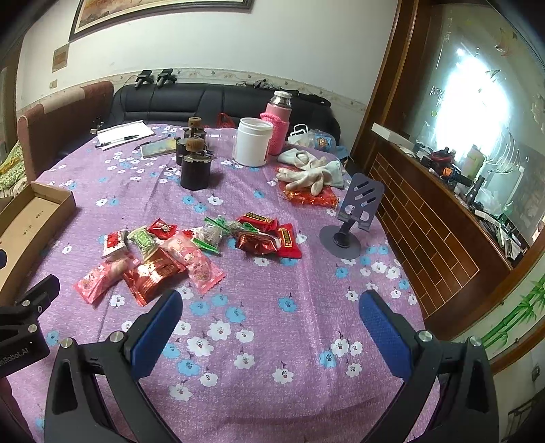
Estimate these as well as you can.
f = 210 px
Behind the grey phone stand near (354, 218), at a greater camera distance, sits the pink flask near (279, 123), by 18.5 centimetres.
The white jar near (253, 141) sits 44.9 centimetres from the camera.
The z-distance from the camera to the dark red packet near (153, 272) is 21.2 centimetres.
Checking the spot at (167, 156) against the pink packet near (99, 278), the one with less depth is the pink packet near (99, 278).
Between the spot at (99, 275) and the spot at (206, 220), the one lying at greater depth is the spot at (206, 220).
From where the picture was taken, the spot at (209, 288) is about 23.7 centimetres away.
